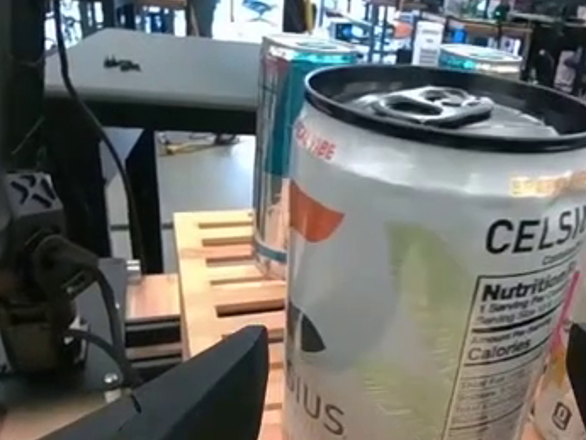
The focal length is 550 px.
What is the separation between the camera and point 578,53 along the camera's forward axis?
14.146ft

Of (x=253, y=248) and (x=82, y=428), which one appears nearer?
(x=82, y=428)

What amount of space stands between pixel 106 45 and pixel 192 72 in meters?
0.26

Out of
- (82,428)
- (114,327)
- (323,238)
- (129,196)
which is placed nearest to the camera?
(82,428)

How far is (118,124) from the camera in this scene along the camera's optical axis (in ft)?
2.78

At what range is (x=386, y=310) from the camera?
0.301 ft

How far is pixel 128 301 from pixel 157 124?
0.34 meters

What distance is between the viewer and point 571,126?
97mm

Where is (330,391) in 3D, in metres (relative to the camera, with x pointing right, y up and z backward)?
(0.007, -0.033, -0.104)

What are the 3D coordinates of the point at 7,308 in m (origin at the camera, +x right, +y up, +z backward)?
(-0.213, -0.068, -0.446)

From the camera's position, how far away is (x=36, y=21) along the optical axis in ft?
1.34

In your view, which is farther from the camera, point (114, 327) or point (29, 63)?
point (114, 327)

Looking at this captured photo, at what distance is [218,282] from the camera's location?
1.099ft

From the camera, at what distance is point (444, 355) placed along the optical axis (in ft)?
0.30

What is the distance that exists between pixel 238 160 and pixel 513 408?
10.753 ft

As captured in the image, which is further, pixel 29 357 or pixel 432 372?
pixel 29 357

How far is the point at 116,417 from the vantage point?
0.229ft

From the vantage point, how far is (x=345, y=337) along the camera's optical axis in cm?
9.8

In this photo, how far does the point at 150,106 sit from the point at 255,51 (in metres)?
0.48

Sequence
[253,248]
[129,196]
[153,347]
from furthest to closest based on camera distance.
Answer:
[129,196] → [153,347] → [253,248]

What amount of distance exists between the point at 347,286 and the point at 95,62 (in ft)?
3.25

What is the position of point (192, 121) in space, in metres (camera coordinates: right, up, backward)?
(-0.143, 0.144, -0.846)

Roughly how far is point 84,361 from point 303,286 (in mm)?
431
